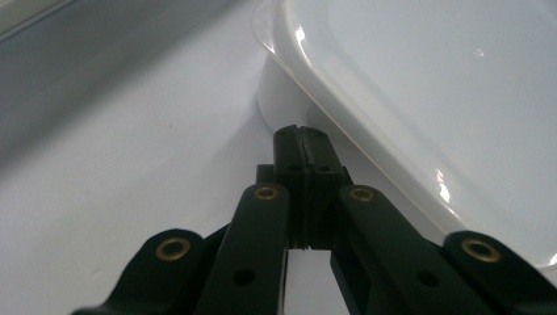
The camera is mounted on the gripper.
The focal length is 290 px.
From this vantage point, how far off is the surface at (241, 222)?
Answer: Measured from the camera, the surface at (241, 222) is 66 millimetres away.
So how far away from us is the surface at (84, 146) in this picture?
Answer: The distance between the lens and the surface at (84, 146) is 119 millimetres.
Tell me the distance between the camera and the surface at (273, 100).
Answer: The distance between the lens and the surface at (273, 100) is 138 millimetres.
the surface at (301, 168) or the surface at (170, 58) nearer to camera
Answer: Comparing the surface at (301, 168) and the surface at (170, 58), the smaller distance from the camera belongs to the surface at (301, 168).
